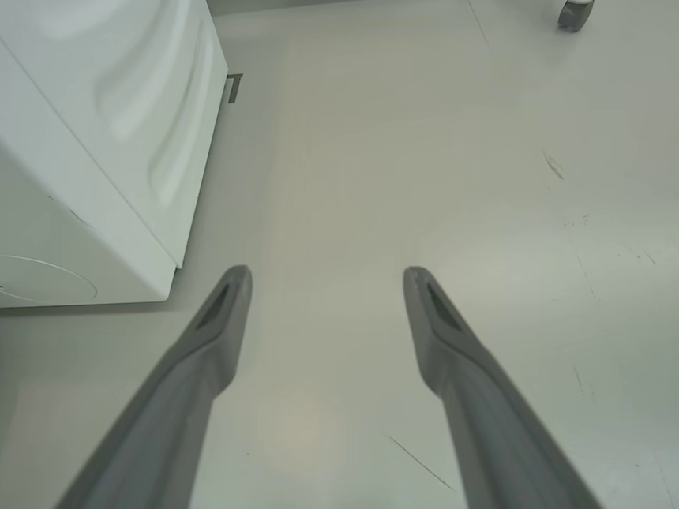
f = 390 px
In this photo, of the surface at (x=455, y=107) and the surface at (x=384, y=271), the one closer to the camera is the surface at (x=384, y=271).
The actual distance between the surface at (x=257, y=16) and the surface at (x=290, y=377) is close to 0.848m.
The estimated depth of the surface at (x=290, y=377) from the camera is 0.400m.
The distance from the camera to the surface at (x=562, y=129) is 0.571m.
The photo places the surface at (x=257, y=16) at a depth of 0.899m.
Relative to the camera, the surface at (x=211, y=34) sits at a depth of 0.617m.
